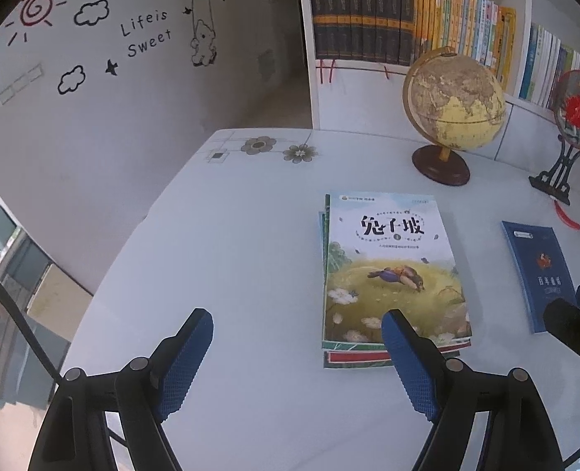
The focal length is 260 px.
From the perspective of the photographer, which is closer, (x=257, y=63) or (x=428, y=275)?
(x=428, y=275)

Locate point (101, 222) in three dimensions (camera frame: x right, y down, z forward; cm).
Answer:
(-104.0, -7.9, 112.1)

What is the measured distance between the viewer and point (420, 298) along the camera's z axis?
9.81 inches

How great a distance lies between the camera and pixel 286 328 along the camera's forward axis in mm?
300

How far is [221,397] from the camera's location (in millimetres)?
246

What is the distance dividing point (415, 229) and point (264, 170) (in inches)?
12.86

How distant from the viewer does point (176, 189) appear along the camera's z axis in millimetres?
518

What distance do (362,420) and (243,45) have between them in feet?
9.267

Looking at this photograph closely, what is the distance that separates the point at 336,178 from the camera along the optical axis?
1.564 feet

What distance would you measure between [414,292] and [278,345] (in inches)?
6.72

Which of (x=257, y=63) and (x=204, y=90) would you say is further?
(x=257, y=63)

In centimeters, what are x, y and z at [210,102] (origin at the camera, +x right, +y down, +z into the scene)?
(-65.8, -110.5, 183.4)

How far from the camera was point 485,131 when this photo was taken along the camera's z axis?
302 mm

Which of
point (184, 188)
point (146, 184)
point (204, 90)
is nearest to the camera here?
point (184, 188)

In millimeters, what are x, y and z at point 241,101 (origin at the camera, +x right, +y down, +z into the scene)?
(-492, -1339, 2264)

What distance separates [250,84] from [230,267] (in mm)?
2599

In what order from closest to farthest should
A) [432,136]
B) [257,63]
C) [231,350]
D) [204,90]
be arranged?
[231,350] < [432,136] < [204,90] < [257,63]

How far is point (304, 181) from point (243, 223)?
0.146m

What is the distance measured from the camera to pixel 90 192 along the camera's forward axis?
3.314ft

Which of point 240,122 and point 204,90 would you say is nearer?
point 204,90

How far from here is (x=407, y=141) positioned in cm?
55.0

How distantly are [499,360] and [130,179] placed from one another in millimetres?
1691

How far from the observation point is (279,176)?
0.498 metres
